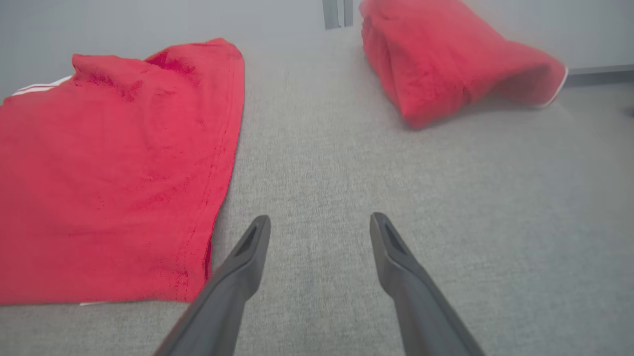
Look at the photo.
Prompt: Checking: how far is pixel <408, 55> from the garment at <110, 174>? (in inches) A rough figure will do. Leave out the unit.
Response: 10

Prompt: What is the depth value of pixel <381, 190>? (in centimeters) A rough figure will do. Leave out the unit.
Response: 16

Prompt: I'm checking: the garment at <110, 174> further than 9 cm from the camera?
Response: Yep

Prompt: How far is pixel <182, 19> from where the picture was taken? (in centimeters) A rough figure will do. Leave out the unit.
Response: 59

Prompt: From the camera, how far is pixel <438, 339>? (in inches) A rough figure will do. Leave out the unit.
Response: 2

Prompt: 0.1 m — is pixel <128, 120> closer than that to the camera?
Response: Nope

